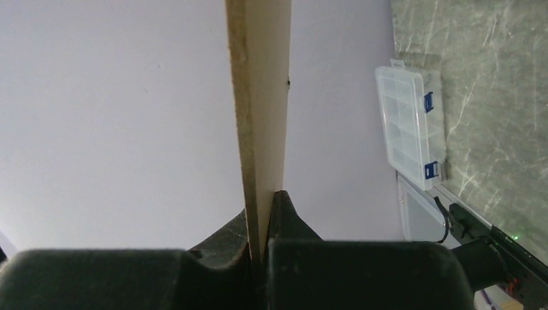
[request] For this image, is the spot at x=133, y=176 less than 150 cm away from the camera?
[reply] yes
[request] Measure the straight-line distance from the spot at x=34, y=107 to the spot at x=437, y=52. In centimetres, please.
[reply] 65.1 cm
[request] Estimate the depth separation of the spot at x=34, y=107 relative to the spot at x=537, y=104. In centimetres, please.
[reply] 22.4 cm
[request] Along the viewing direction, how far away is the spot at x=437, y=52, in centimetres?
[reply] 44.1 cm
